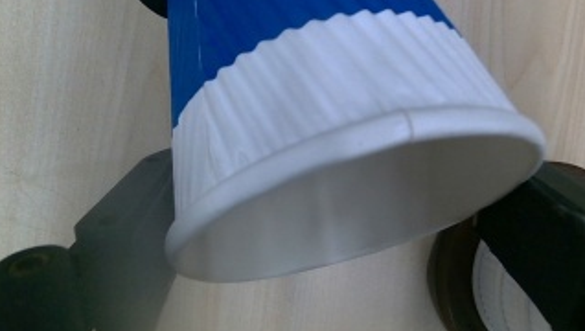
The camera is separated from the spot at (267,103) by 0.067 metres.
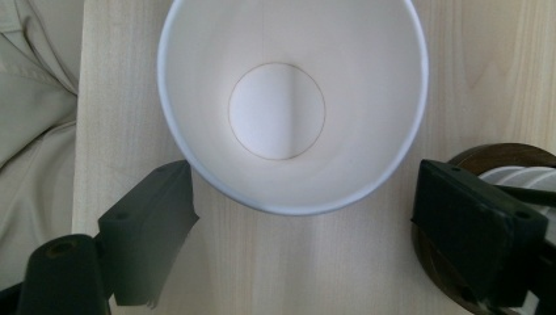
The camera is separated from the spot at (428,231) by 0.088 metres.
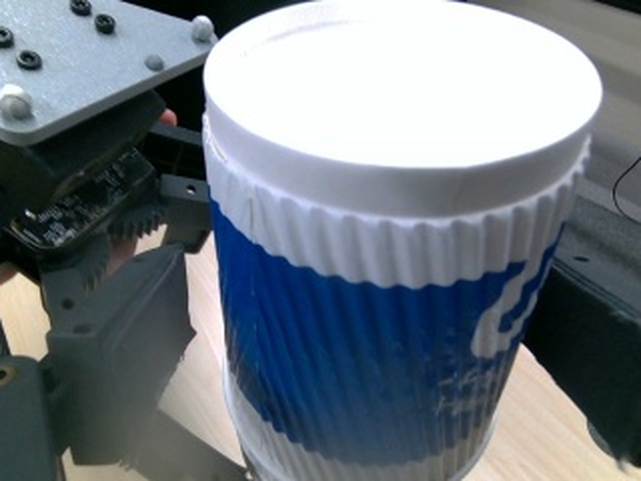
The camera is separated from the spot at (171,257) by 0.084 metres.
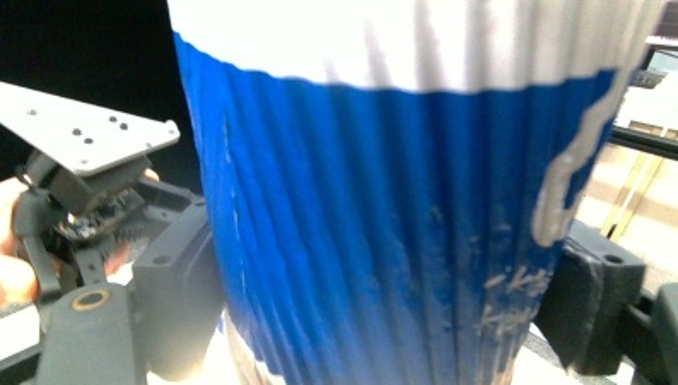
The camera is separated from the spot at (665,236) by 1.359 metres.
